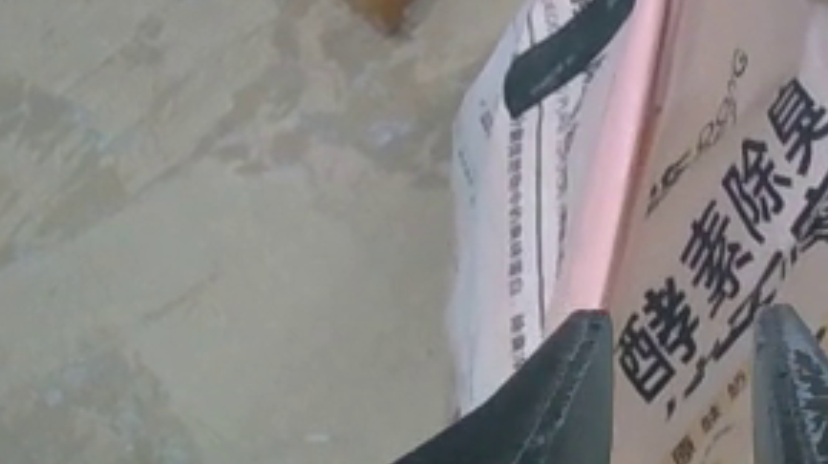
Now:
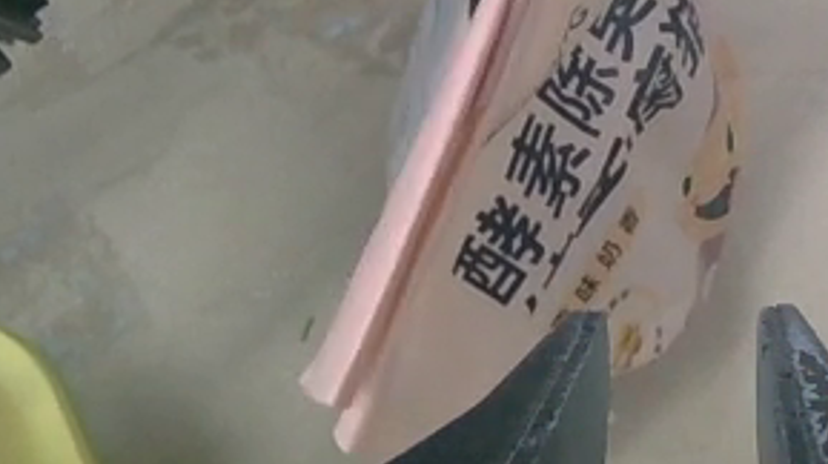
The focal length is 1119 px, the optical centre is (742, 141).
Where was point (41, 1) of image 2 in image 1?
moved
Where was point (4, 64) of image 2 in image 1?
moved
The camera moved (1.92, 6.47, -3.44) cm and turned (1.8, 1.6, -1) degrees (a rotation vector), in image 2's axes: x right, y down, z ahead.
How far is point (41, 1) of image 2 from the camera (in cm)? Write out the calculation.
Match in image 1: it moved, so can't triangulate
Estimated depth ≈ 28.8 cm
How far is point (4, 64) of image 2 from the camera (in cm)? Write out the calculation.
Match in image 1: it moved, so can't triangulate
Estimated depth ≈ 27.1 cm
